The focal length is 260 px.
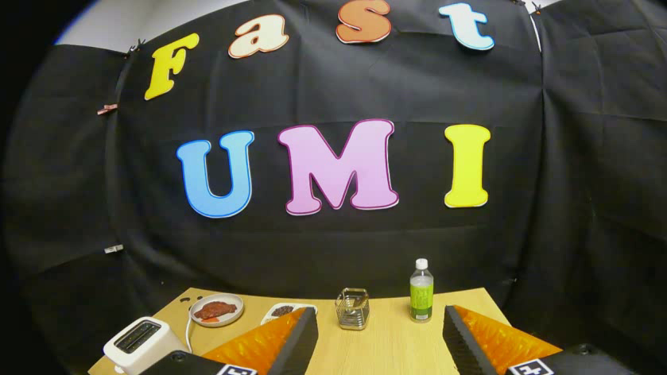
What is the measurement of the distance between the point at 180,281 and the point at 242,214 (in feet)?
1.730

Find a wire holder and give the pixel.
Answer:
(352, 309)

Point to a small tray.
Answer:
(287, 311)

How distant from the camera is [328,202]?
2.729ft

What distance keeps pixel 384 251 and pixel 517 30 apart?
1.193 meters

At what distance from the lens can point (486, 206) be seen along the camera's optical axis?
787 millimetres

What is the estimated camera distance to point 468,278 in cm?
81.4

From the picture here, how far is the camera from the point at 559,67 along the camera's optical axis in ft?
2.038

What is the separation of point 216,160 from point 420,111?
71.8cm

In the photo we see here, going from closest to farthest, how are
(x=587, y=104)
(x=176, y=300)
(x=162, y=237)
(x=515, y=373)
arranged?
(x=515, y=373), (x=587, y=104), (x=176, y=300), (x=162, y=237)

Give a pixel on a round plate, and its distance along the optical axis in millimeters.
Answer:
(218, 309), 738 millimeters

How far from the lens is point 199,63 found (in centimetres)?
85.3

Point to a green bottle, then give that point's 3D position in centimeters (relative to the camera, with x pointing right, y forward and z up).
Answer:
(421,291), at (21.0, 56.8, -29.4)

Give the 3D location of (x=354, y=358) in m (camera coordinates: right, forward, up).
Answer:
(0.027, 0.486, -0.458)

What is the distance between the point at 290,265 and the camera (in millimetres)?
868

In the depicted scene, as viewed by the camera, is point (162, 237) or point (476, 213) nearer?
point (476, 213)

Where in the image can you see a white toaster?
[141,344]

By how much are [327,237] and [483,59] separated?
3.042 ft

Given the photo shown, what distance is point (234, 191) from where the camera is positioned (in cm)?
86.7

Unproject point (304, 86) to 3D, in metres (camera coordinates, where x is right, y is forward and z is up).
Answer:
(-0.111, 0.811, 0.387)

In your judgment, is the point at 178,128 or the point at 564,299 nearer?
the point at 564,299

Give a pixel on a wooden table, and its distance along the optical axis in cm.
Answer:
[383, 355], 48.1 cm

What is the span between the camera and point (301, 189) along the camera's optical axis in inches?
32.94
